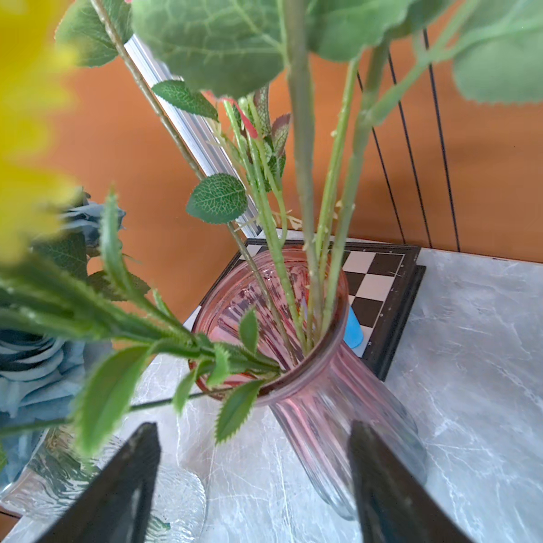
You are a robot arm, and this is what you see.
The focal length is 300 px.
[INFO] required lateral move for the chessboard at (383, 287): right
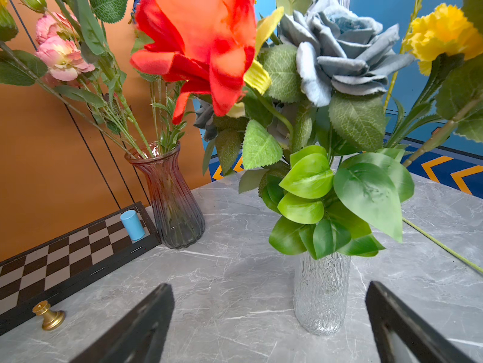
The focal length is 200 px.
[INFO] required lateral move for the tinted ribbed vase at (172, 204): left
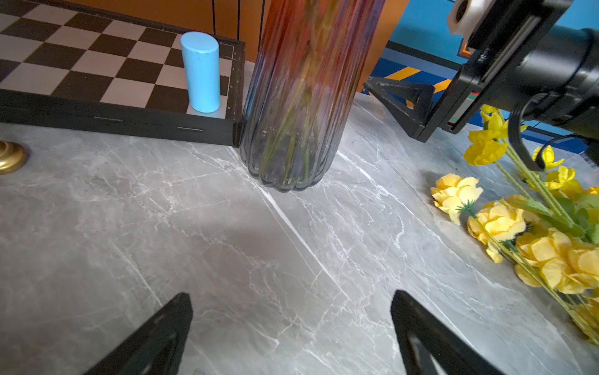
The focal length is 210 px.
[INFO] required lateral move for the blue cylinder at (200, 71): left
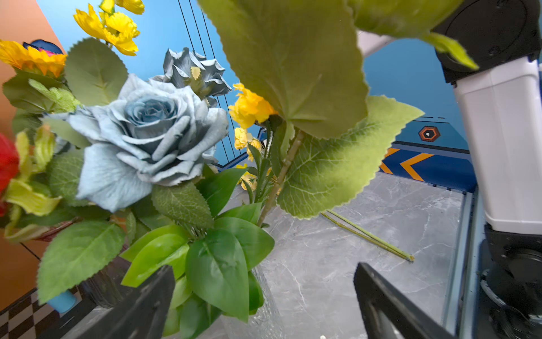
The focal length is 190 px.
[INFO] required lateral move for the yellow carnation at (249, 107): left
